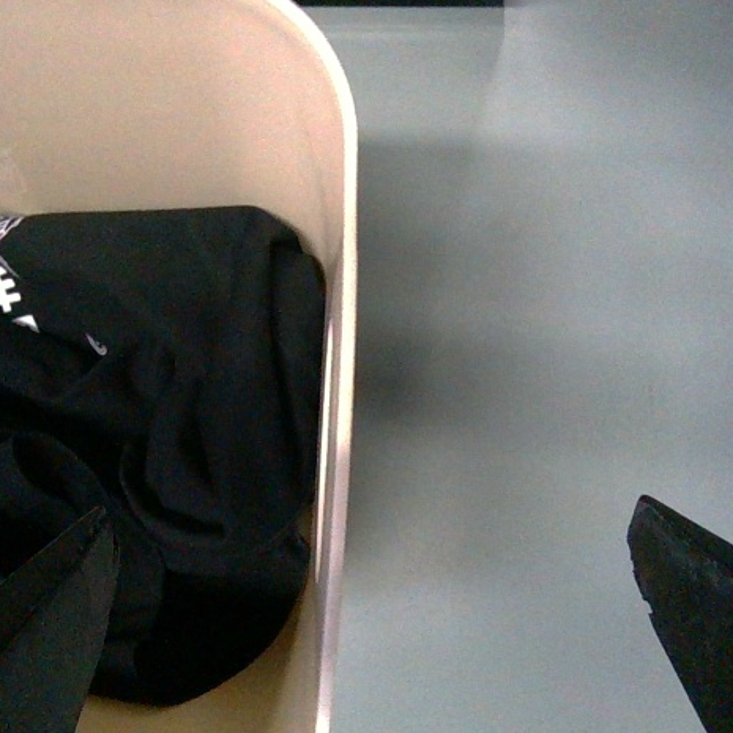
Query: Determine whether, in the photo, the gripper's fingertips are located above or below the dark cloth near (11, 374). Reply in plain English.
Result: The gripper's fingertips appear below the dark cloth near (11, 374) in the photo.
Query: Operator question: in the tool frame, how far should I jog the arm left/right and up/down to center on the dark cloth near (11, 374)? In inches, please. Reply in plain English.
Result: The sideways and vertical offset from the gripper's axis to the dark cloth near (11, 374) is 6.2 inches to the left and 3.5 inches down.
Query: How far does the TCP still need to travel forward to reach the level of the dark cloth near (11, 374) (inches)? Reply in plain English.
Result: Measured along the approach axis, the fingertips are short of the dark cloth near (11, 374) by 7.9 inches.
